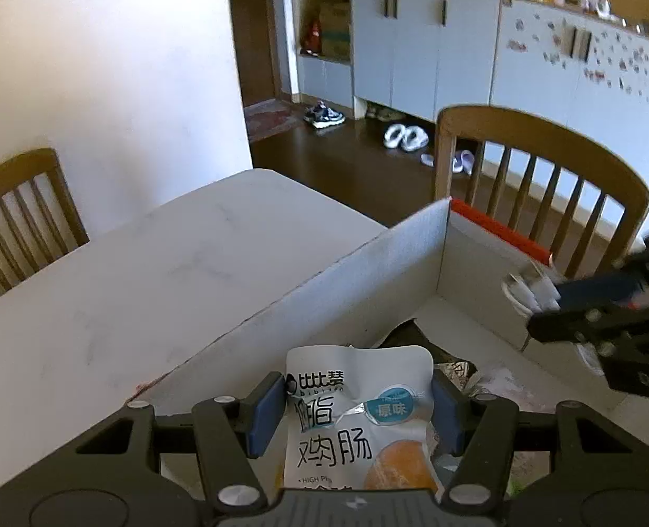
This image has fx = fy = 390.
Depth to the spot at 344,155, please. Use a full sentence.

The spot at 344,155 appears at a camera distance of 88 inches.

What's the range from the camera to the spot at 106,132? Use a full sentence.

From where the picture was taken, the spot at 106,132 is about 37 inches away.

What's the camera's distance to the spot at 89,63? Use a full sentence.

Looking through the camera, the spot at 89,63 is about 32 inches away.

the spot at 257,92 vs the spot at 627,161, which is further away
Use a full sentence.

Of the spot at 257,92 and the spot at 627,161, the more distant from the viewpoint is the spot at 257,92.

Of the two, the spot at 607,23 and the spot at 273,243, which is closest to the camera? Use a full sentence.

Of the spot at 607,23 and the spot at 273,243, nearest the camera position is the spot at 273,243.

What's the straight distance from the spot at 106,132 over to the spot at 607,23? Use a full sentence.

The segment joining the spot at 106,132 and the spot at 607,23 has a length of 72 inches.

